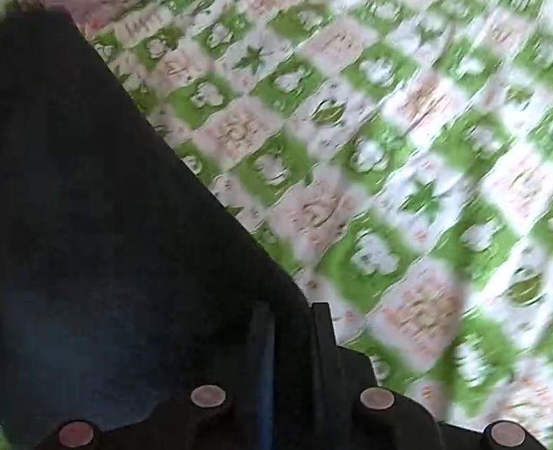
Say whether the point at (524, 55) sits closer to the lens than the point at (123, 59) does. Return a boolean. True
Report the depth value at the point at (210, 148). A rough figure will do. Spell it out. Twenty-five centimetres
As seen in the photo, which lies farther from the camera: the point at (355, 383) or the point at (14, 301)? The point at (14, 301)
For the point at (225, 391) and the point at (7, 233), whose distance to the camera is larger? The point at (7, 233)
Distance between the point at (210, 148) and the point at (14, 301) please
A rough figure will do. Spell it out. Fifteen centimetres
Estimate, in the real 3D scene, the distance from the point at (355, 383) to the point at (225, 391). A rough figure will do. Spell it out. Three centimetres
